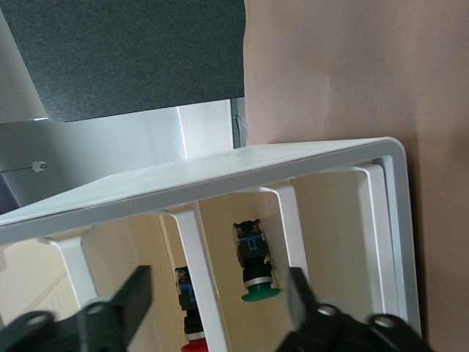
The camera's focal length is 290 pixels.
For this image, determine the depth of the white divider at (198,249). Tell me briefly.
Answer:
Estimated at 7.0 in.
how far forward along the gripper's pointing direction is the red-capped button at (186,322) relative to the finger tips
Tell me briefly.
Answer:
Something like 3.6 in.
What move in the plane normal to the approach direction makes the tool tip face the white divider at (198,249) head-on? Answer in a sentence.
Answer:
Adjust 0.5 in to the left and 0.7 in up.
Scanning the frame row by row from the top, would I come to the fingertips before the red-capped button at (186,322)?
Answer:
Yes.
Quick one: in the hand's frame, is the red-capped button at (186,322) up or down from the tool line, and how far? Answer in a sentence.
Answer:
For the arm to point straight at the red-capped button at (186,322), its up/down shift in the gripper's frame is 3.1 in down.
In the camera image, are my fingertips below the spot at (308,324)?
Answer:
No.
